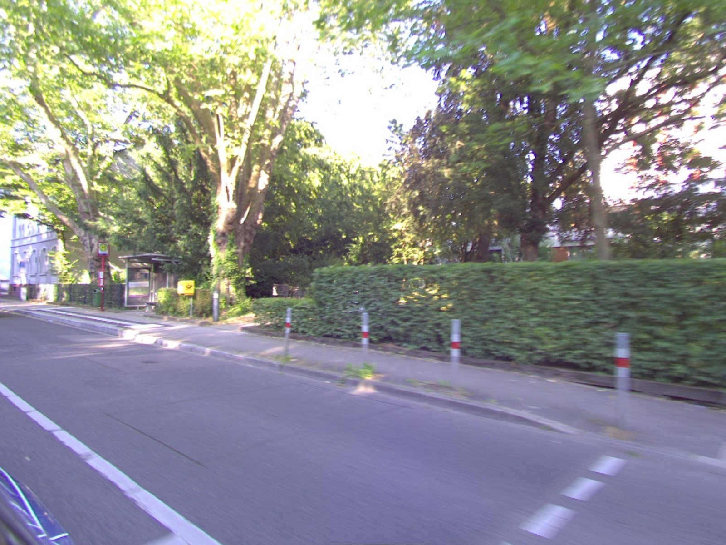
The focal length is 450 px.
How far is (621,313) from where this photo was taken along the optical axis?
6.25m

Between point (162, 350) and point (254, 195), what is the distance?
797cm

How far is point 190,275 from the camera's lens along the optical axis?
18.5 meters

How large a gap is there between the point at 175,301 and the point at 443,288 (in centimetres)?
1159

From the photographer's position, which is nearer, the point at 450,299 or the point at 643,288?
the point at 643,288

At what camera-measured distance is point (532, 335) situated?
7558 millimetres

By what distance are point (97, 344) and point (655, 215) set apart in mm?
16217

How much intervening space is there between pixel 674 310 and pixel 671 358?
0.62 m

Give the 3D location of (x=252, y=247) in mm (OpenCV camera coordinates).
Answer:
(-4694, -1050, 19603)

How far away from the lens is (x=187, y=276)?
59.4 feet

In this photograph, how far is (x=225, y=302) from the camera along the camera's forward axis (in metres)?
16.5

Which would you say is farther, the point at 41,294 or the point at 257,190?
the point at 41,294

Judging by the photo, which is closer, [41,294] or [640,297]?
[640,297]

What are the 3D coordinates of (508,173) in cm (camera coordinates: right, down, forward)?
(524, -346, 1604)

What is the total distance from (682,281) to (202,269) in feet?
53.3

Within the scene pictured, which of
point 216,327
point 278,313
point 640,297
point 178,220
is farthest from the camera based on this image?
point 178,220

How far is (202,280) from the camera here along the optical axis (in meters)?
18.2

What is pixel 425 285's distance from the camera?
8.62 meters

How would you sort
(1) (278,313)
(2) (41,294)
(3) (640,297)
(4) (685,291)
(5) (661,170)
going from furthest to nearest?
(2) (41,294)
(5) (661,170)
(1) (278,313)
(3) (640,297)
(4) (685,291)

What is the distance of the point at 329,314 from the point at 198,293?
7.27m

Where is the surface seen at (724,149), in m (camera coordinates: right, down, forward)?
(7.07, -2.35, 8.57)

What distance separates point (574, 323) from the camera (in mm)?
6642

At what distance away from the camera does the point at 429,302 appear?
27.7ft
